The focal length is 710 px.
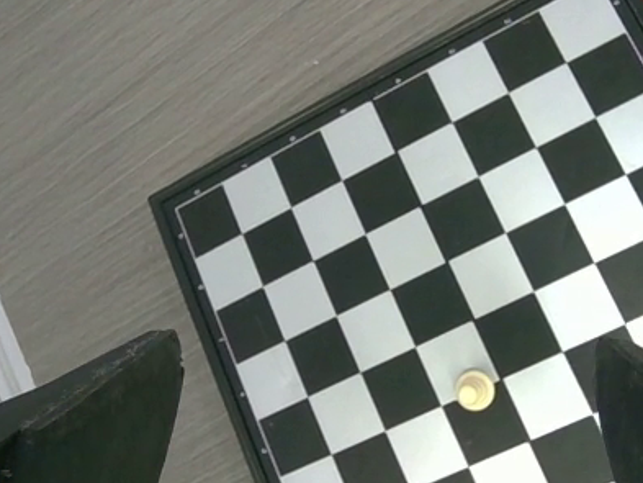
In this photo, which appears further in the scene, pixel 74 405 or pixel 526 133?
pixel 526 133

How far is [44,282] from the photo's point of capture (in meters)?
0.513

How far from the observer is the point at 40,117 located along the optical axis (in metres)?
0.532

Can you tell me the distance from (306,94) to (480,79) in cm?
11.6

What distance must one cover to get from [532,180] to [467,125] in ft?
0.163

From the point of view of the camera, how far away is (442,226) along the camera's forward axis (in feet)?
1.297

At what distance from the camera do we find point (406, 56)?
414 mm

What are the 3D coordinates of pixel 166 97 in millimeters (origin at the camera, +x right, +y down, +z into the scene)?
(-104, -97, 496)

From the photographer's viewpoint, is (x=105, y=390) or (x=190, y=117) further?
(x=190, y=117)

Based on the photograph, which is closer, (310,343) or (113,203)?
(310,343)

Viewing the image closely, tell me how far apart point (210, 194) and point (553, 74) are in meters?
0.219

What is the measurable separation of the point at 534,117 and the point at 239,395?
0.236m

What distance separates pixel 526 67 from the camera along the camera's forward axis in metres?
0.389

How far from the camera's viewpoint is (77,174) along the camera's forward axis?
514 millimetres

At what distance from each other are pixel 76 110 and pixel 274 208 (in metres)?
0.183

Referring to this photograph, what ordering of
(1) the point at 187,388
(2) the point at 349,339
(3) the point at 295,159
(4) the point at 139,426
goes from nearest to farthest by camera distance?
(4) the point at 139,426 → (2) the point at 349,339 → (3) the point at 295,159 → (1) the point at 187,388

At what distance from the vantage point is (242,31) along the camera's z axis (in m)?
0.481

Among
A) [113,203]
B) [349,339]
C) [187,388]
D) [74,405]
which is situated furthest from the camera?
[113,203]

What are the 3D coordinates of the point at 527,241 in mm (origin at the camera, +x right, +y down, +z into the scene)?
(113, 0, 377)

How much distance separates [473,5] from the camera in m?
0.426

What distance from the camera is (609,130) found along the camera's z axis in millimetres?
369

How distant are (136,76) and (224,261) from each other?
157mm

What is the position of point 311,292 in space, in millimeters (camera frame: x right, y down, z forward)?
(-5, 30, 420)
